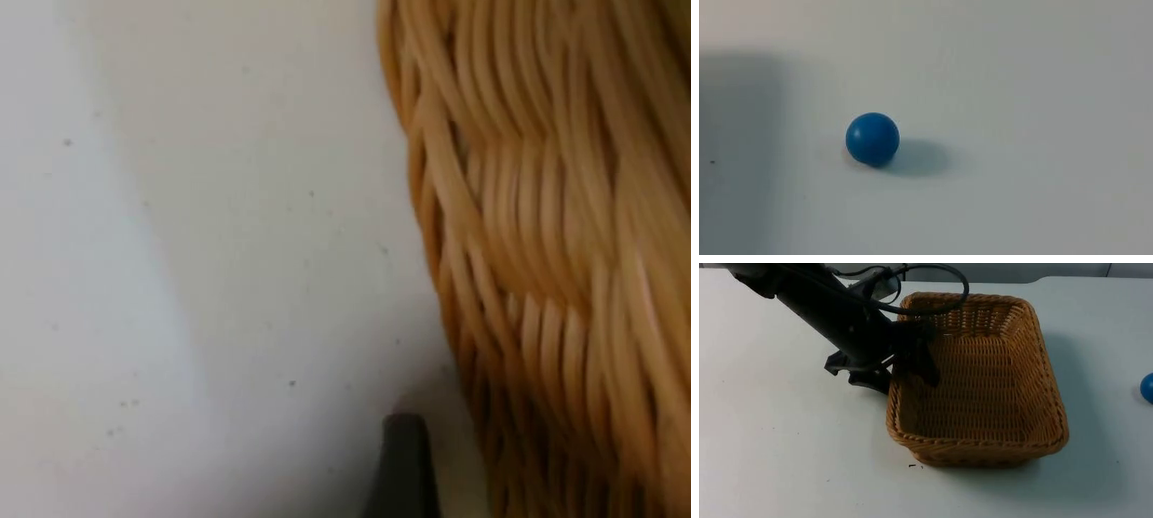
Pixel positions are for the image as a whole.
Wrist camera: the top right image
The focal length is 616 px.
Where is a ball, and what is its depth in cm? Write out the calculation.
Position in the image: (873, 139)
Edge pixels: (848, 126), (897, 150)
Size in the image = sqrt((897 - 848)^2 + (150 - 126)^2) = 55 px
True size: about 4.4 cm
Distance = focal length * true size / size in the image = 616 * 4.4 / 55 = 49.3 cm
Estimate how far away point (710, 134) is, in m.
0.54
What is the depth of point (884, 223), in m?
0.48
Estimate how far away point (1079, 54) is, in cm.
62.3
